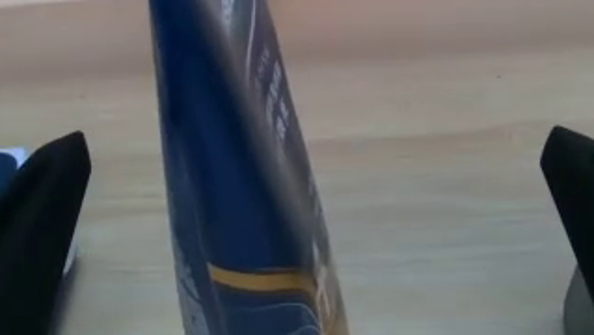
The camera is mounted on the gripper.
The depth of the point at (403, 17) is 0.423 metres.
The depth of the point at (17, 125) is 0.373 metres.
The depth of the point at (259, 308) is 0.154 metres.
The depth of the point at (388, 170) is 0.314 metres.
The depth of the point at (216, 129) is 0.123 metres.
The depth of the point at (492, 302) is 0.250 metres.
